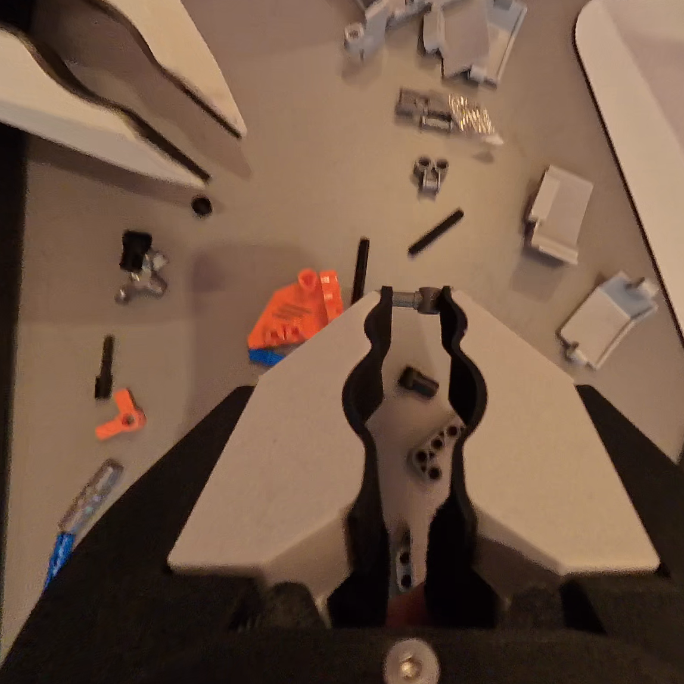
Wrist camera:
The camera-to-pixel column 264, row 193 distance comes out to 8.4 in.
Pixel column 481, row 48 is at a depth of 8.3 in.
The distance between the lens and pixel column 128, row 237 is 7.8 in.
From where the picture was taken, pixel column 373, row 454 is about 3.1 in away.
